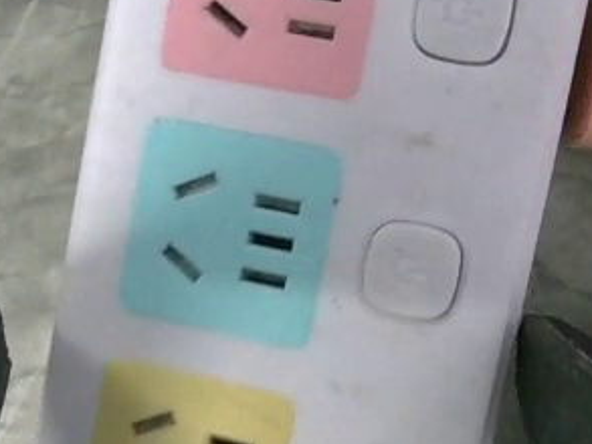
Question: If I'm looking through this camera, how far away is the spot at pixel (112, 132)?
(1) 7 cm
(2) 30 cm
(3) 15 cm
Answer: (3) 15 cm

Question: camera to the spot at pixel (11, 63) distance pls
(1) 10 cm
(2) 18 cm
Answer: (2) 18 cm

Question: What is the distance between the camera and the spot at pixel (49, 289)?
(1) 31 cm
(2) 52 cm
(3) 18 cm
(4) 88 cm
Answer: (3) 18 cm

